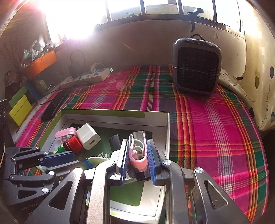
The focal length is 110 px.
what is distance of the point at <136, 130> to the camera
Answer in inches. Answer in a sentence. The distance between the lens and the point at <136, 130> is 7.0 inches.
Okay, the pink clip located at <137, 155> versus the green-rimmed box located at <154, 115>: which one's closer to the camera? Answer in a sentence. Depth-wise, of the pink clip located at <137, 155> and the green-rimmed box located at <154, 115>, the nearer is the pink clip.
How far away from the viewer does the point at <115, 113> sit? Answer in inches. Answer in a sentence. The point at <115, 113> lies at roughly 6.9 inches from the camera.
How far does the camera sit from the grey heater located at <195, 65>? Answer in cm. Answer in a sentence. The grey heater located at <195, 65> has a depth from the camera of 18.2 centimetres.
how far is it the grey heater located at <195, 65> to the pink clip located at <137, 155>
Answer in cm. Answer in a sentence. In the real scene, the grey heater located at <195, 65> and the pink clip located at <137, 155> are separated by 20.7 centimetres, point to point.
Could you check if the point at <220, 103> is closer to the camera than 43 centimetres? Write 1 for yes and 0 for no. 1
